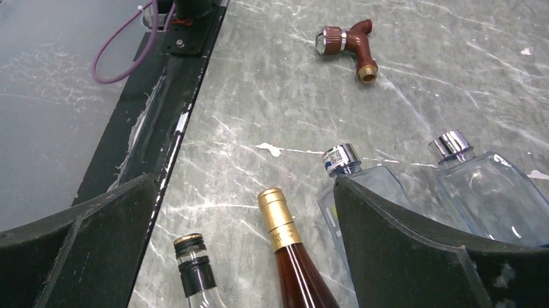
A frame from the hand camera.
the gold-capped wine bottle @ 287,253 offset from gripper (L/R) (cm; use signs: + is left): -4
